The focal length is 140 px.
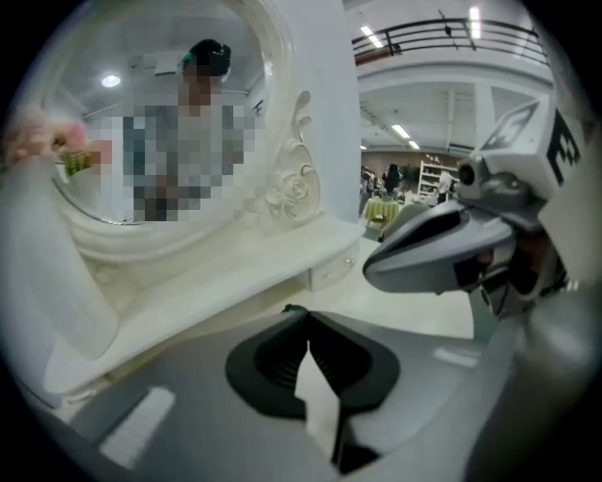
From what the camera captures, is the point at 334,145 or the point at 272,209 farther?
the point at 334,145

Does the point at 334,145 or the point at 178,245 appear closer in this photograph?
the point at 178,245

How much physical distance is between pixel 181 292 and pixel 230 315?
101 mm

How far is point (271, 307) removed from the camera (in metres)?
0.247

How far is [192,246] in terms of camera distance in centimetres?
19.7

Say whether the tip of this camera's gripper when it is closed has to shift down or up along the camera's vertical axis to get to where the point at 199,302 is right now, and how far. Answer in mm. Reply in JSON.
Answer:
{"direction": "down", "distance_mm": 27}

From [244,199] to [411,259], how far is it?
0.823ft

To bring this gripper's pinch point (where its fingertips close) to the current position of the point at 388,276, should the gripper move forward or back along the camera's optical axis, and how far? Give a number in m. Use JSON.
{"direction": "back", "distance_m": 0.024}

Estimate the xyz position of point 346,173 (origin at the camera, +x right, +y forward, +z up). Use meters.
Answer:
(0.150, 0.468, 0.238)

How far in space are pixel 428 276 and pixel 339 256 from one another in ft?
0.675

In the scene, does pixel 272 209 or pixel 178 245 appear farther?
pixel 272 209

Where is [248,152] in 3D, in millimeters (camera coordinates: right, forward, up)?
(-97, 217, 153)

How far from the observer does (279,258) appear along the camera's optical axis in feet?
0.779

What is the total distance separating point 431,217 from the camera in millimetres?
100

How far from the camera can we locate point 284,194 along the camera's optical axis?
288 millimetres

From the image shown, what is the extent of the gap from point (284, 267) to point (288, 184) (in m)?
0.174

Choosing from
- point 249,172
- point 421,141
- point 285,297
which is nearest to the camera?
point 249,172

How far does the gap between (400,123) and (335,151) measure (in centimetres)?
452.0

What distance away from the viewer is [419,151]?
12.811 ft

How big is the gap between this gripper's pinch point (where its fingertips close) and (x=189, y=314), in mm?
154

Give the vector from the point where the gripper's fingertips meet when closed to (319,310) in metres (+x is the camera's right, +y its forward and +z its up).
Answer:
(0.019, 0.129, -0.072)

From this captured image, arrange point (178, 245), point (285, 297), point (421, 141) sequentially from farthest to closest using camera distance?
1. point (421, 141)
2. point (285, 297)
3. point (178, 245)

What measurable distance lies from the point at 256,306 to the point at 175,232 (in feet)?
0.618

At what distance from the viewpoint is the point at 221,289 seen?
0.569ft

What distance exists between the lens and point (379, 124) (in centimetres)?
301.9

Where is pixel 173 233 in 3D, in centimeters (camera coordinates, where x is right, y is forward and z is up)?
(-19.8, 17.0, 1.0)

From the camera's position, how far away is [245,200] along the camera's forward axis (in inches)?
9.47
